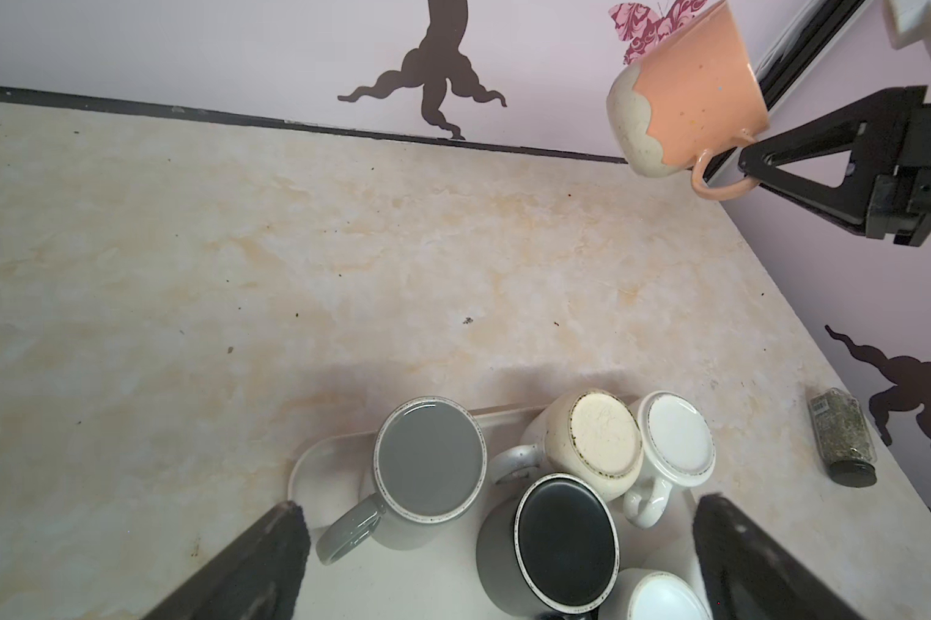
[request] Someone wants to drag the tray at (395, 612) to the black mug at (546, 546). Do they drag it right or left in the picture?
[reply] Right.
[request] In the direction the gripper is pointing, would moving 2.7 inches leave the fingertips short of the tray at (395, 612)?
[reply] Yes.
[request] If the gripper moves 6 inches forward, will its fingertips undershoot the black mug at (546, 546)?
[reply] No.
